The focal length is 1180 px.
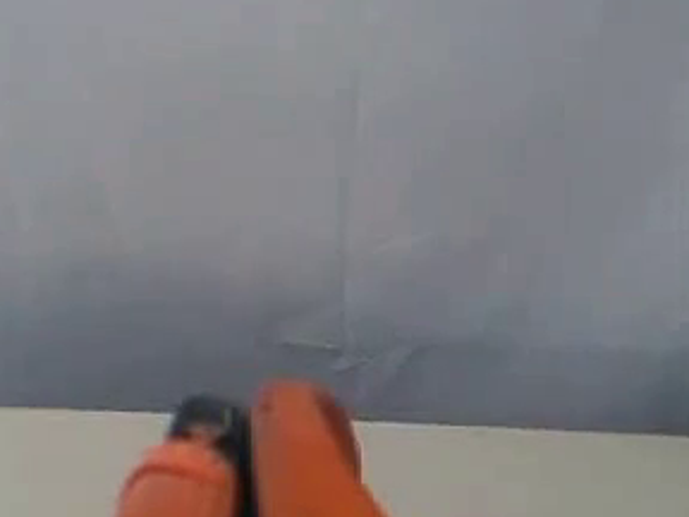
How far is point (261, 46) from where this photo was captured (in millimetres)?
661

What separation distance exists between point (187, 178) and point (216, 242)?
0.150 ft

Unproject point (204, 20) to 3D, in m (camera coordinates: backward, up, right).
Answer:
(-0.653, 0.134, -0.079)

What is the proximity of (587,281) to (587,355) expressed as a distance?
5.2 cm

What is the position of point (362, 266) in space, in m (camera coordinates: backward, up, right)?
(-0.727, -0.005, 0.011)

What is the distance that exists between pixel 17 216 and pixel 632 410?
406 millimetres

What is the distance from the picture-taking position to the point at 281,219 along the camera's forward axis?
27.95 inches

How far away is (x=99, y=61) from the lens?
0.661 meters

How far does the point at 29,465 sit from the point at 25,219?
0.500 ft

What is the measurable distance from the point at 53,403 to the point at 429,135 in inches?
11.78

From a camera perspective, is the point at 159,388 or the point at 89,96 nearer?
the point at 89,96

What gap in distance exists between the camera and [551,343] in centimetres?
75.6

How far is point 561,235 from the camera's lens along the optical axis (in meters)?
0.723

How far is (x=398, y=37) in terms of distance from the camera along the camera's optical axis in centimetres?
66.2

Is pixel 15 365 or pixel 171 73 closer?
pixel 171 73

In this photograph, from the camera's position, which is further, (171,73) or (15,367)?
(15,367)

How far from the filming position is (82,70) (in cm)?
66.3

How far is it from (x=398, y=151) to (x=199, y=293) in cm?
15.3

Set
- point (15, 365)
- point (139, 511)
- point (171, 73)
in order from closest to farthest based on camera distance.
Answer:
point (139, 511)
point (171, 73)
point (15, 365)

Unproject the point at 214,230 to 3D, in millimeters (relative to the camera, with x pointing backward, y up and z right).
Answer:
(-712, 17, -79)

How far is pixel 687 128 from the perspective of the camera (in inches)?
27.39

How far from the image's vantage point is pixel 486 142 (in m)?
0.693

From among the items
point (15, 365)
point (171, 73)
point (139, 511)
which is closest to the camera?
point (139, 511)
